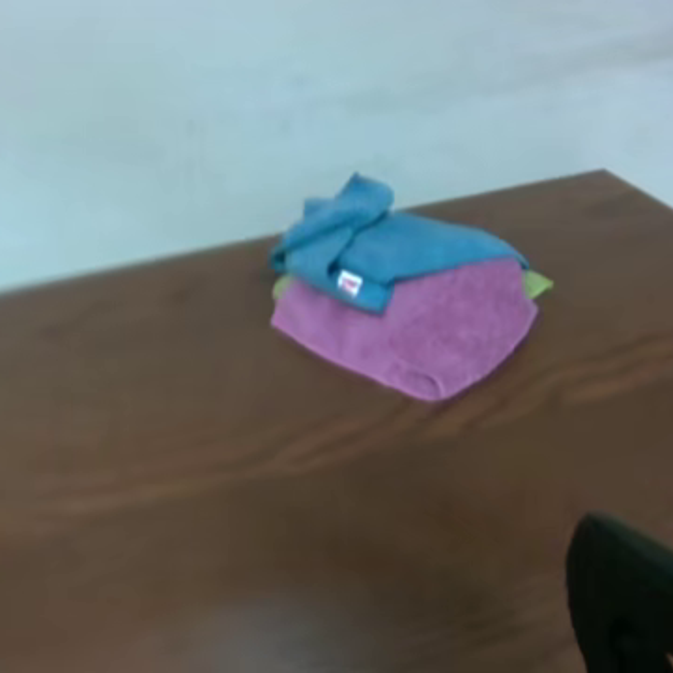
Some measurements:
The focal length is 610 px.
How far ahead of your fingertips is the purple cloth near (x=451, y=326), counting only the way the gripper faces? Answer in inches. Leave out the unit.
15.7
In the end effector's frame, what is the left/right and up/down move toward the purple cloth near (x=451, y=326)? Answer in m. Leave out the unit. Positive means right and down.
[0.151, 0.136]
